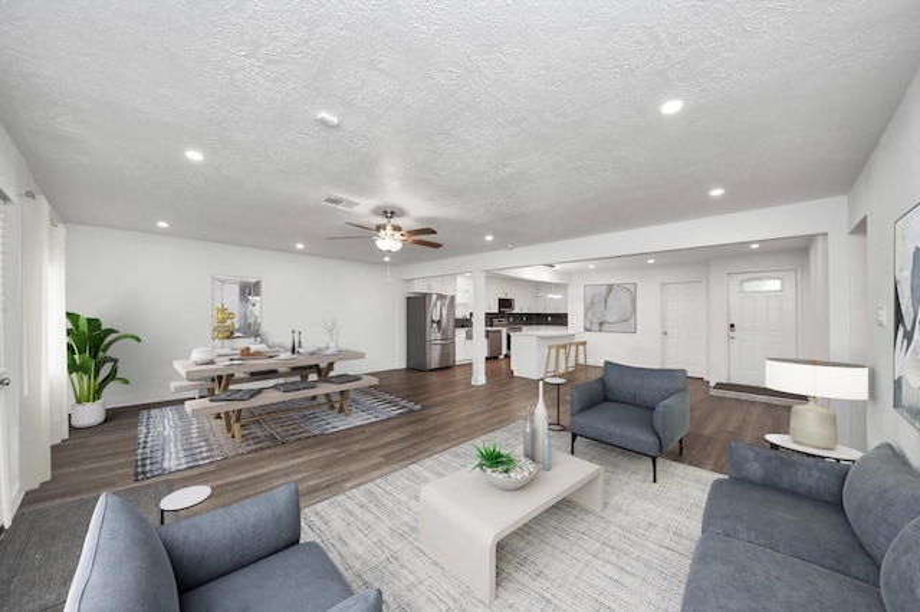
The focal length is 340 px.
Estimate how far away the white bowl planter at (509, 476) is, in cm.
188.7
